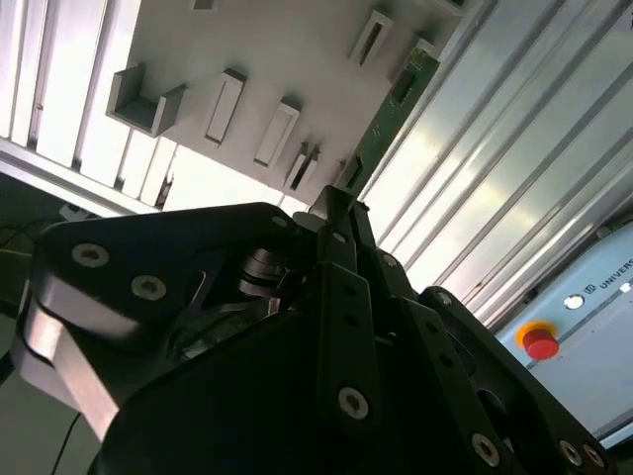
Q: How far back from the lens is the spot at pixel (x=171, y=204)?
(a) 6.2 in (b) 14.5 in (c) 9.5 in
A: (b) 14.5 in
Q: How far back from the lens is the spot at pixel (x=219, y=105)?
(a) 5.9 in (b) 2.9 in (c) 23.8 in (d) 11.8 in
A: (d) 11.8 in
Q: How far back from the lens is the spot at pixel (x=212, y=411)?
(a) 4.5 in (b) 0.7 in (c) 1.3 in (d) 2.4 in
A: (d) 2.4 in
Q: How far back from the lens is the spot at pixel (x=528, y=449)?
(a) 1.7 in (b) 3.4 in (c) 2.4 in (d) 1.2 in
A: (b) 3.4 in
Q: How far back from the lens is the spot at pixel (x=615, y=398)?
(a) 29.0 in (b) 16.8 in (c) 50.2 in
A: (b) 16.8 in
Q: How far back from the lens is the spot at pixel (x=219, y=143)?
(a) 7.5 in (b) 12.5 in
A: (b) 12.5 in
